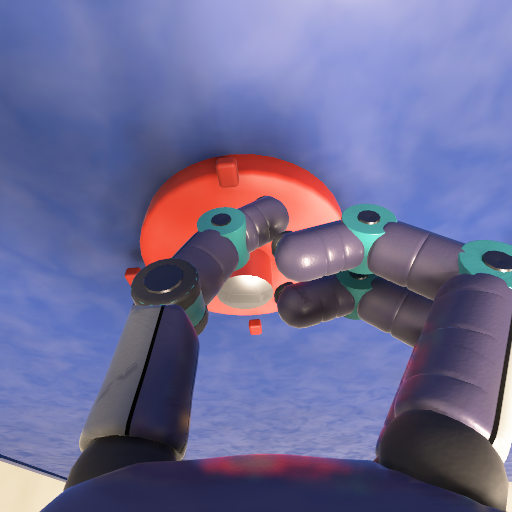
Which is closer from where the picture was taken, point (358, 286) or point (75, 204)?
point (358, 286)

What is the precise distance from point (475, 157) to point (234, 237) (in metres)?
0.17

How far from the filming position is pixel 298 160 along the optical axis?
19.1 centimetres

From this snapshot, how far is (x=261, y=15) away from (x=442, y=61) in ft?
0.28

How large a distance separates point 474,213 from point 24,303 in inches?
14.28

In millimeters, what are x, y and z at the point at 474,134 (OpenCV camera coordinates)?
(120, -67, 181)

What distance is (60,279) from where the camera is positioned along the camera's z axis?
0.868 ft

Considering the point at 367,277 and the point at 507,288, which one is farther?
the point at 367,277

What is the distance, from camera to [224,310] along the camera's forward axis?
0.864 ft

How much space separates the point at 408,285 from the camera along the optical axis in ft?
0.25

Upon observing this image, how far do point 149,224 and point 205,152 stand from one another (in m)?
0.06

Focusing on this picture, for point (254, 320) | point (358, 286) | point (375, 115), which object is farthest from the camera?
point (254, 320)

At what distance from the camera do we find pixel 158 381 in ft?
0.21

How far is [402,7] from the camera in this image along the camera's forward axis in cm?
13.9

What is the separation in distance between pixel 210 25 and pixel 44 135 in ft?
0.35

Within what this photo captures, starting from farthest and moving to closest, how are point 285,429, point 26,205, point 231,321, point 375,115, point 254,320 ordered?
point 285,429, point 231,321, point 254,320, point 26,205, point 375,115

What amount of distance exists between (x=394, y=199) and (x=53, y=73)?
0.20m

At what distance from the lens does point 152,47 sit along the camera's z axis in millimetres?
147

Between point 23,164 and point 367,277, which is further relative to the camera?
point 23,164

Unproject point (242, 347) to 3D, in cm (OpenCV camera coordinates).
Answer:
(-1.5, 9.9, 35.6)

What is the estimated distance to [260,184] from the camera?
178 mm

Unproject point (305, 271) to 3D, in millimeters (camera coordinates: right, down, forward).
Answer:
(12, 4, 79)

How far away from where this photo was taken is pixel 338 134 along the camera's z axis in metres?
0.18
